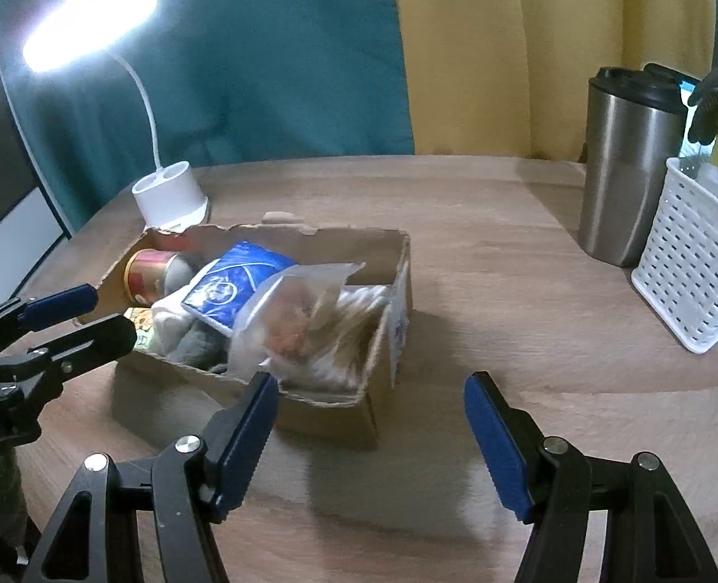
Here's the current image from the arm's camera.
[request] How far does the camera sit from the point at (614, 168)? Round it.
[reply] Its depth is about 20 centimeters.
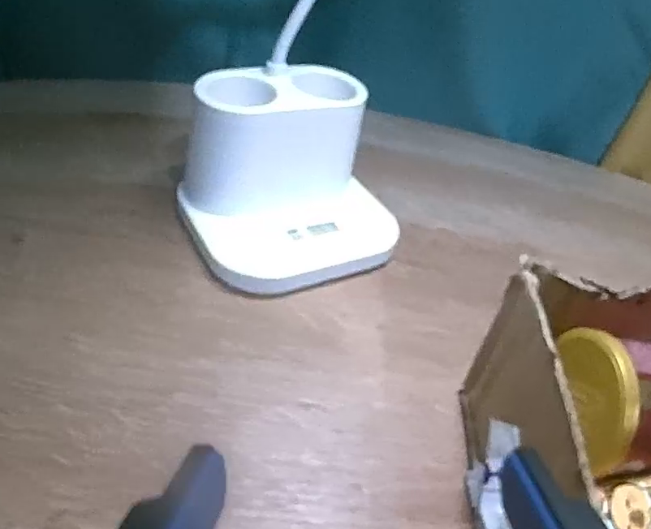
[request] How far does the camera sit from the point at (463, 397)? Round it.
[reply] Its depth is about 19 centimeters.
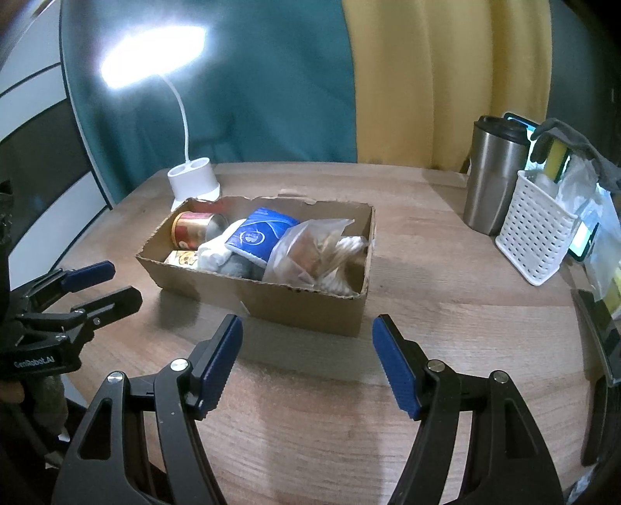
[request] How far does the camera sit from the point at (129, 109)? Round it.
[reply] Its depth is about 45 centimeters.
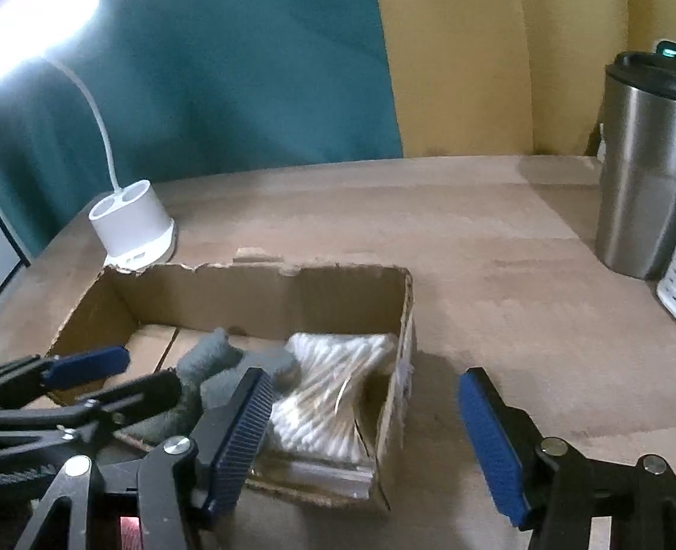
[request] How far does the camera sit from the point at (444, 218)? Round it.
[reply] Its depth is about 33 centimeters.
